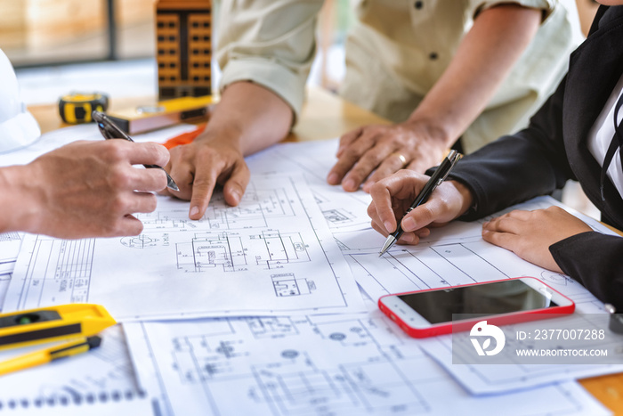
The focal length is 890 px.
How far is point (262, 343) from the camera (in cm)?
69.9
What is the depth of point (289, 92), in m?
1.182
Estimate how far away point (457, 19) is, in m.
1.257
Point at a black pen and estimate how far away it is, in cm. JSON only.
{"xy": [424, 193], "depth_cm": 87.9}
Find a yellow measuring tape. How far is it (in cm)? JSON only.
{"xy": [81, 106], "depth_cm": 117.5}
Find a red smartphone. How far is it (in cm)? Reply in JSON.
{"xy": [476, 304], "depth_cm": 73.9}
